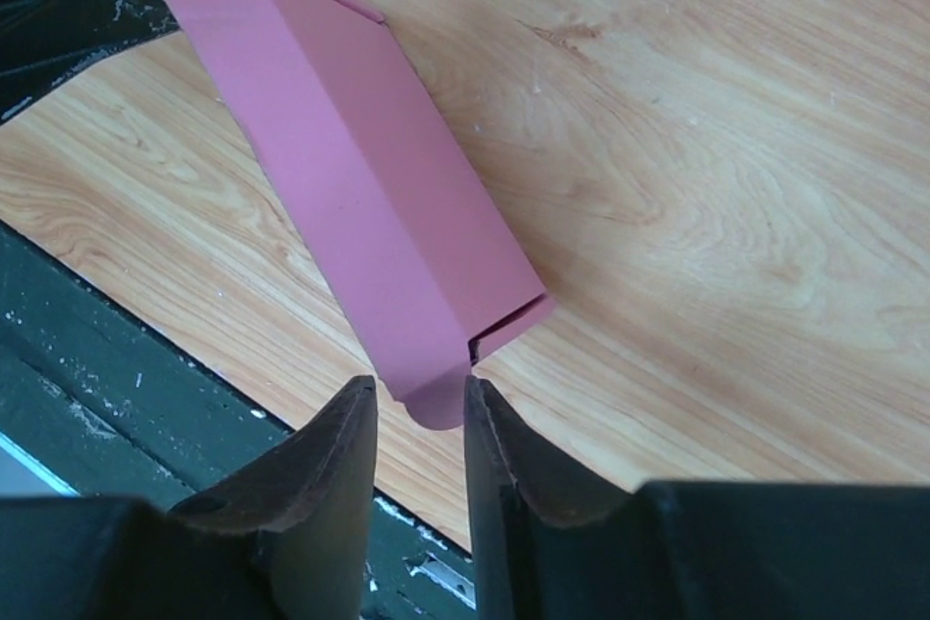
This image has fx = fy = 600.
The fingertips would draw even with the slim pink card box at pixel (x=406, y=234) after a forward move of 2.8 cm.
